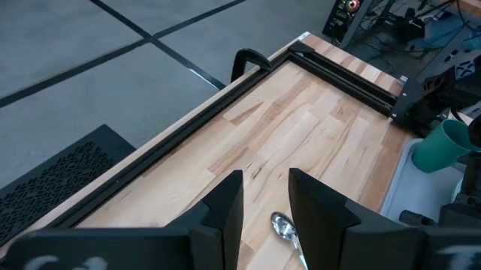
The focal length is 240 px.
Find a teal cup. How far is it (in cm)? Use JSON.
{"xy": [446, 145], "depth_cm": 45.0}
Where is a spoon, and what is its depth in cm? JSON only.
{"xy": [282, 225], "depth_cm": 39.7}
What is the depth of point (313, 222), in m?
0.076
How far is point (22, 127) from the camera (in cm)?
139.3
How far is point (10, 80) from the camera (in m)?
1.572
